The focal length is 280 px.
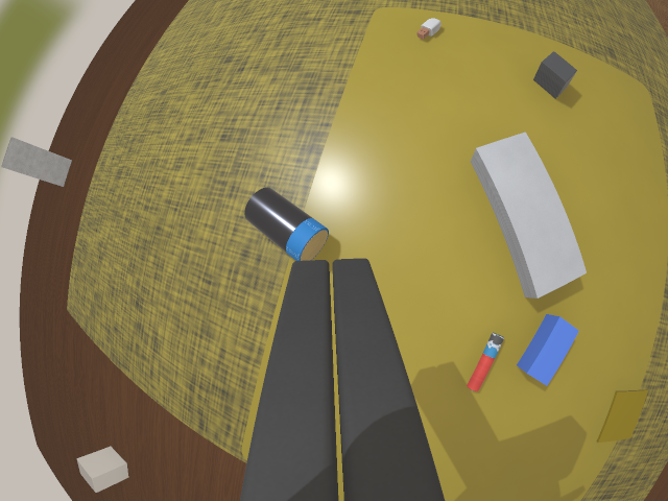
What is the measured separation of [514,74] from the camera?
0.633 ft

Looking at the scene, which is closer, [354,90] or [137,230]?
[354,90]

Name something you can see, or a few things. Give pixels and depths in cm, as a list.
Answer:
- plug (429, 28): 21.0 cm
- battery (286, 224): 19.7 cm
- block (529, 214): 16.0 cm
- tile (614, 401): 13.1 cm

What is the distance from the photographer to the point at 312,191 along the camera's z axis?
23.1cm

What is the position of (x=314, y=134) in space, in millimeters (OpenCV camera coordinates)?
(-17, -104, 238)

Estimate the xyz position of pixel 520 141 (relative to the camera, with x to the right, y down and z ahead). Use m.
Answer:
(0.138, -0.081, 0.166)

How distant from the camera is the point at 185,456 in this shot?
102.2 centimetres

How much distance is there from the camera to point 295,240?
19.3cm

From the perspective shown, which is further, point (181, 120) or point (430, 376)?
point (181, 120)

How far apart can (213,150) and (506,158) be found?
27.5 centimetres

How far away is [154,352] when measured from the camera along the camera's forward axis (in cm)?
26.2

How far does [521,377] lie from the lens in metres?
0.167

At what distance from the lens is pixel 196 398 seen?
0.787 ft

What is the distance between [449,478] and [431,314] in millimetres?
149

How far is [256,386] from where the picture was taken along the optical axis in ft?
0.732

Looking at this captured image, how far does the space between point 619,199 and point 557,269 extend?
11.5cm

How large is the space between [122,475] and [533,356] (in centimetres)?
236.3

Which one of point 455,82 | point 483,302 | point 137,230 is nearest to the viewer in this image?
point 483,302
